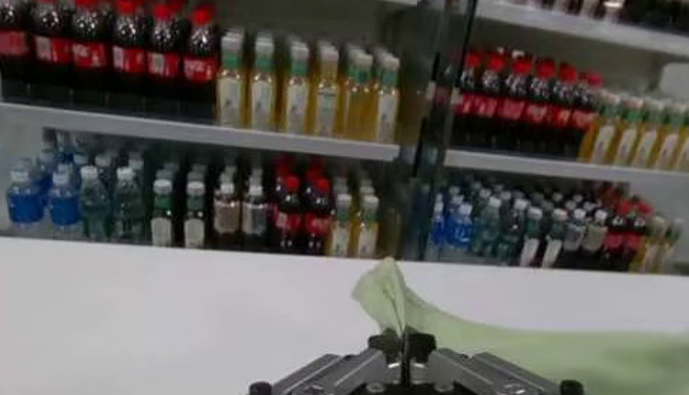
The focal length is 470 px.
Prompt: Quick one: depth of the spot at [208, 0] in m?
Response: ~1.25 metres.

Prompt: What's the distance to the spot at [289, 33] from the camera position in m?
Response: ~1.32 metres.

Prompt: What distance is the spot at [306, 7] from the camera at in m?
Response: ~1.31 metres.

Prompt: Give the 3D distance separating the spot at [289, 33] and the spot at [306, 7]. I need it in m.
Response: ~0.08 metres.

